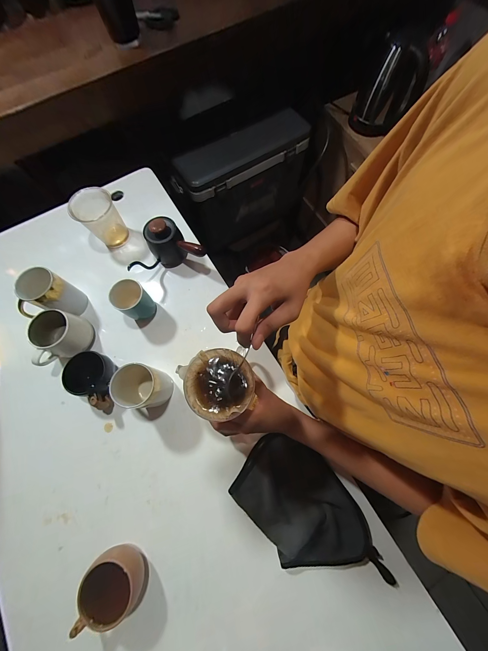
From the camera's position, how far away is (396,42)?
27.44 inches

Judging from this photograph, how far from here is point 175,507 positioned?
1.385ft

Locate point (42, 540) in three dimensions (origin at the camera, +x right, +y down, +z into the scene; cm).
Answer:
(-33.9, 36.1, 40.0)

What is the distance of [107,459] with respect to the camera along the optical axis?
0.446 metres

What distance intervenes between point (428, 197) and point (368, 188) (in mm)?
153

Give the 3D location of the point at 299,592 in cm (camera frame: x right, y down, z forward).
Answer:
(8.9, 43.1, 38.5)

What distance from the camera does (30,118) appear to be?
53.4 cm

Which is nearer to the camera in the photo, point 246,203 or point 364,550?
point 364,550

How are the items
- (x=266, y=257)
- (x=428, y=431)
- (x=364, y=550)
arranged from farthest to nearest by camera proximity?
(x=266, y=257), (x=364, y=550), (x=428, y=431)

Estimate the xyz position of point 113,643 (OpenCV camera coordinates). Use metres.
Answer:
(-0.199, 0.485, 0.363)

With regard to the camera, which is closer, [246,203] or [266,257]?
[246,203]

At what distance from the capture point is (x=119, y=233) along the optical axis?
58.8cm

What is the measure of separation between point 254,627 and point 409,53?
1384mm

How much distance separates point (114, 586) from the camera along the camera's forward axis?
33.5 cm

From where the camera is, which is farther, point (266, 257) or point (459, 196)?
point (266, 257)

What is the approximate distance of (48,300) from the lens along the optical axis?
460mm

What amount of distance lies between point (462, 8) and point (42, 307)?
139.4cm

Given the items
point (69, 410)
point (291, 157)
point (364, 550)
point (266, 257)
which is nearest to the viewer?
point (364, 550)

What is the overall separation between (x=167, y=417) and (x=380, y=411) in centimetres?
37.4

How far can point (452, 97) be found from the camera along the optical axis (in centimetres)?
18.8

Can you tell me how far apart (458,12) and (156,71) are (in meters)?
0.911

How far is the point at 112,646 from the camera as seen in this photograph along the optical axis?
36.1cm

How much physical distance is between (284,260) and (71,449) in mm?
514
